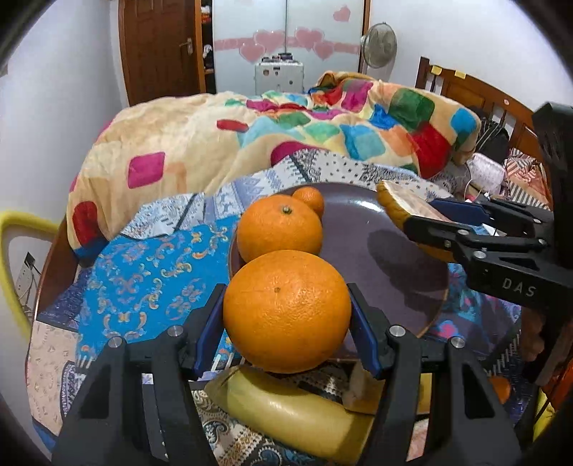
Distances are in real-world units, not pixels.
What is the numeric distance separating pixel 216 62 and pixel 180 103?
1.196 meters

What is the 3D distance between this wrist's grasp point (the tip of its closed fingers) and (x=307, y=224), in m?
0.048

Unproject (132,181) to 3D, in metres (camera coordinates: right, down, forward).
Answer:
(-0.317, -0.102, 0.363)

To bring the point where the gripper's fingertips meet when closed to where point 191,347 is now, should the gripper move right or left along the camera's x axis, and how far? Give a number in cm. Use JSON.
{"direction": "left", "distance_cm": 3.4}

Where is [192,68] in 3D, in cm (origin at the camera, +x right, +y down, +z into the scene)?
(-97.9, -168.6, 166.7)

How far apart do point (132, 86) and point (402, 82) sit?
8.668ft

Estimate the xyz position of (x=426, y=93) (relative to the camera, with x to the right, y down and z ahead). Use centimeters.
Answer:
(43.8, -43.4, 48.8)

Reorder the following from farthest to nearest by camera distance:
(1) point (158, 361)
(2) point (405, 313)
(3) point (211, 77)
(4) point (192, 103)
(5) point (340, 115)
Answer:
(3) point (211, 77), (4) point (192, 103), (5) point (340, 115), (2) point (405, 313), (1) point (158, 361)

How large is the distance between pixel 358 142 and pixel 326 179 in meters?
0.224

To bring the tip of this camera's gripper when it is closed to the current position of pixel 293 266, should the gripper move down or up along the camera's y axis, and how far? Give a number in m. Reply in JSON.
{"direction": "up", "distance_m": 0.019}

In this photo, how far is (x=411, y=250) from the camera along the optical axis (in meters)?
0.187

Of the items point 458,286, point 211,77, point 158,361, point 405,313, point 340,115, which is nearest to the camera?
point 158,361

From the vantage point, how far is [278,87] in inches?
52.94

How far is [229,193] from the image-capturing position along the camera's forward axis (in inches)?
13.99

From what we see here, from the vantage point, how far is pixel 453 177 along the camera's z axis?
55.3 centimetres

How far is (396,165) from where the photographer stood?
46.8 centimetres

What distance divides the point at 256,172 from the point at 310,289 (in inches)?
12.48

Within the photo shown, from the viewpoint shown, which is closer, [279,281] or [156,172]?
[279,281]

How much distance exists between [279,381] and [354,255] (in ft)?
0.418

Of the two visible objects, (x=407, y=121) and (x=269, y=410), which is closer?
(x=269, y=410)

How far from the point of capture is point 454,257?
10.5 centimetres

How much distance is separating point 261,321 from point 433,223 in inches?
4.76

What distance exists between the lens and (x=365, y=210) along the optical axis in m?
0.230

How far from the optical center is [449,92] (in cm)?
91.9

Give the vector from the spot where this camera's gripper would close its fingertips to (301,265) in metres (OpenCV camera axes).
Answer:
(0.006, -0.019, -0.033)

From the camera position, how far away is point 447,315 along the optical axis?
0.146 metres

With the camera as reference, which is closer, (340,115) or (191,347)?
(191,347)
